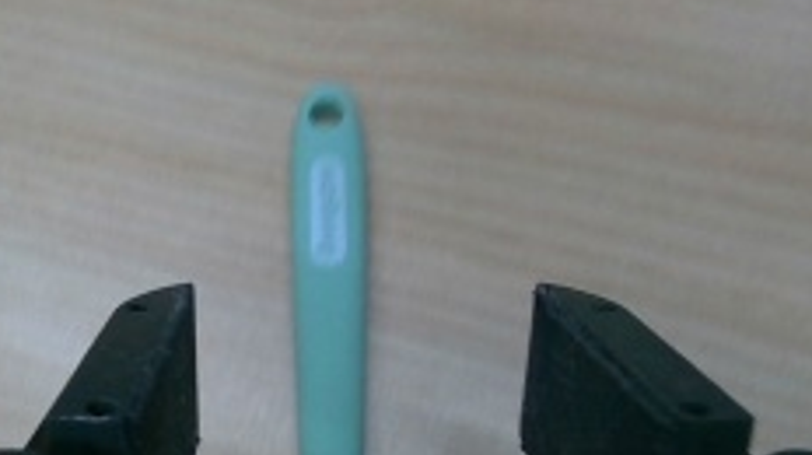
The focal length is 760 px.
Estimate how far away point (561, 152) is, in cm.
16.1
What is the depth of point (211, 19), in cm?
18.1
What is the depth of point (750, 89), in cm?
16.3
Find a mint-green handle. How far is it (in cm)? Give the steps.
Location: (330, 169)
Edges: (299, 355), (365, 355)
Apparent size = 365 - 299 = 66 px
True size: about 1.3 cm
Depth = focal length * true size / apparent size = 760 * 1.3 / 66 = 15.0 cm
